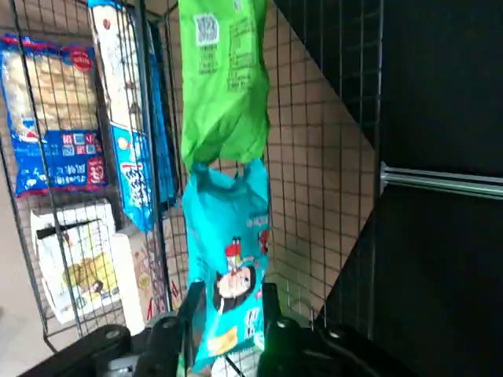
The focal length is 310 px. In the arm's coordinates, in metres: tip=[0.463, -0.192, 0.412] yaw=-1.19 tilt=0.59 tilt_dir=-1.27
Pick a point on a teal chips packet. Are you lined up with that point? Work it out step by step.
Teal chips packet: at (228, 259)
Where the gripper would land: (221, 284)
Offset right in the picture ≈ 0.004 m
Offset up in the picture ≈ 0.015 m
Picture right, in the arm's axes = (cos(yaw), sin(yaw)) = (cos(-1.19), sin(-1.19)) = (0.372, -0.928)
Picture up, in the arm's axes = (-sin(yaw), cos(yaw)) = (0.928, 0.372)
Move = offset right × picture right + offset up × picture up = 0.004 × (0.372, -0.928) + 0.015 × (0.928, 0.372) = (0.015, 0.002) m
Goal = tip + move = (0.463, -0.192) + (0.015, 0.002) = (0.478, -0.190) m
Distance to move = √(0.015² + 0.002²) = 0.015 m
Lined up (within 0.02 m)? 0.015 < 0.02, so yes
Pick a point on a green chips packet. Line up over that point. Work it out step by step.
Green chips packet: at (225, 78)
Where the gripper would land: (221, 284)
Offset right in the picture ≈ 0.008 m
Offset up in the picture ≈ 0.111 m
Picture right, in the arm's axes = (cos(yaw), sin(yaw)) = (cos(-1.19), sin(-1.19)) = (0.372, -0.928)
Picture up, in the arm's axes = (-sin(yaw), cos(yaw)) = (0.928, 0.372)
Move = offset right × picture right + offset up × picture up = 0.008 × (0.372, -0.928) + 0.111 × (0.928, 0.372) = (0.106, 0.034) m
Goal = tip + move = (0.463, -0.192) + (0.106, 0.034) = (0.569, -0.158) m
Distance to move = √(0.106² + 0.034²) = 0.111 m
Lined up before the move (within 0.02 m)? 0.111 ≥ 0.02, so no
